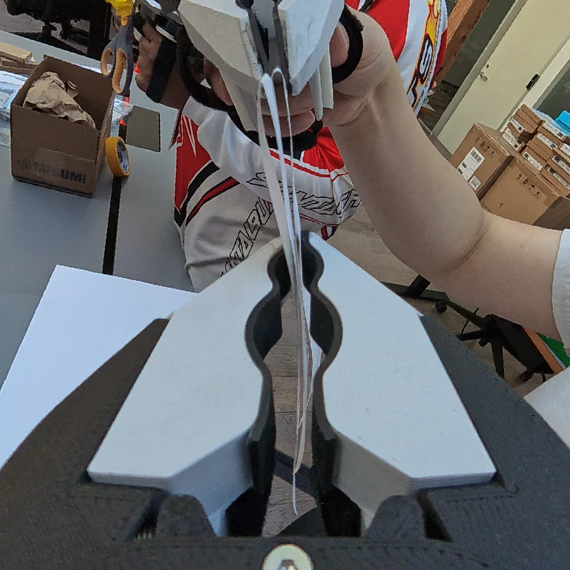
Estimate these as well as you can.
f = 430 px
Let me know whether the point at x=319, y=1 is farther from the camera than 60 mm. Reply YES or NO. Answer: YES
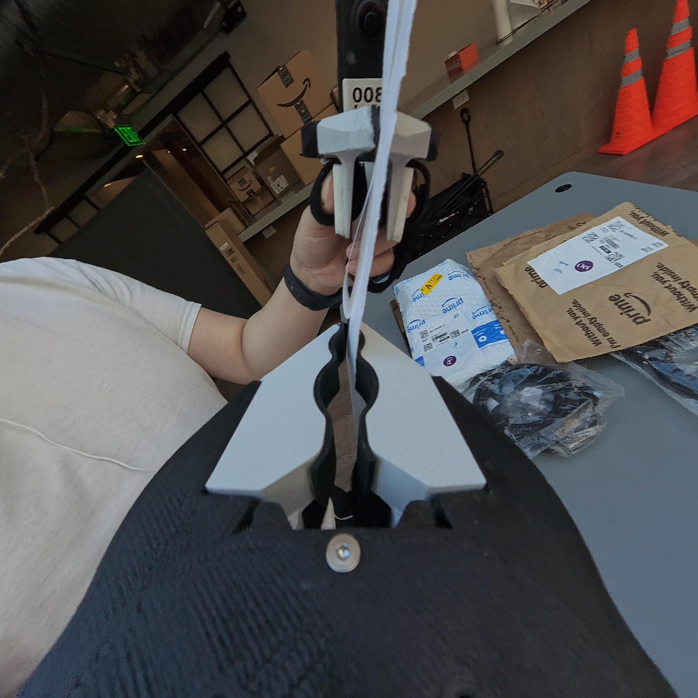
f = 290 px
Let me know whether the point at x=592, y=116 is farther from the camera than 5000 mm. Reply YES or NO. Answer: NO
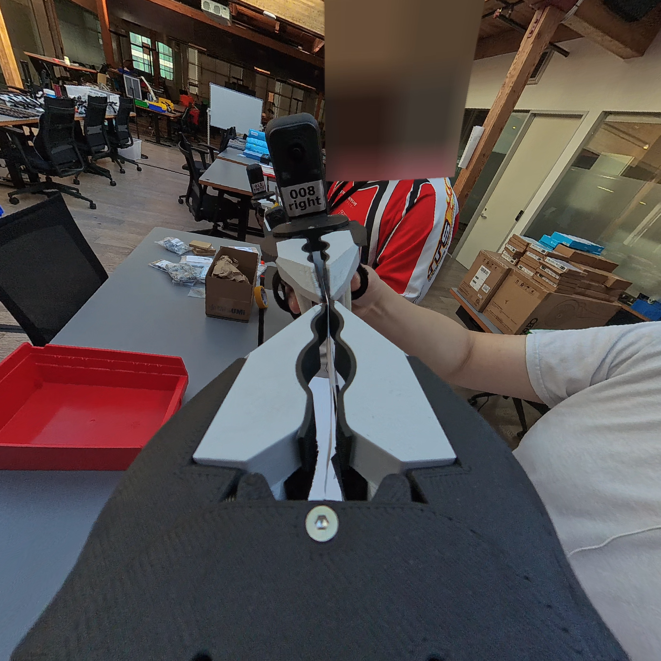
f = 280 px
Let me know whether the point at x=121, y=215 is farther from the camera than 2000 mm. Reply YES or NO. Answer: YES
